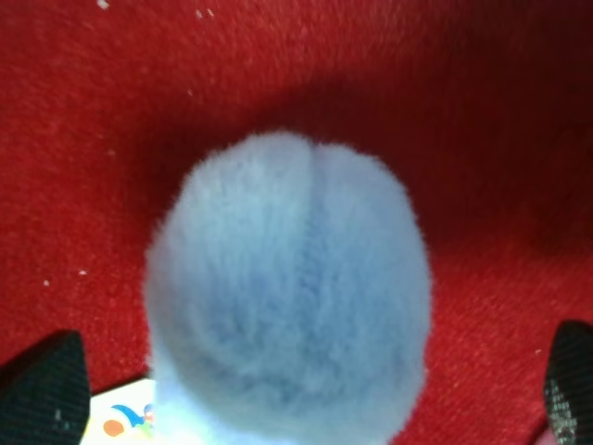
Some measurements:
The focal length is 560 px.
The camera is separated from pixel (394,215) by 11.3cm.
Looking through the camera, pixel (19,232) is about 16.0cm away.
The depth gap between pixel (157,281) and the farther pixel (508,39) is 3.9cm.
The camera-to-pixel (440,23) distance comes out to 14.5cm.
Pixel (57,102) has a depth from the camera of 15.0cm.
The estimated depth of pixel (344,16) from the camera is 14.5cm.
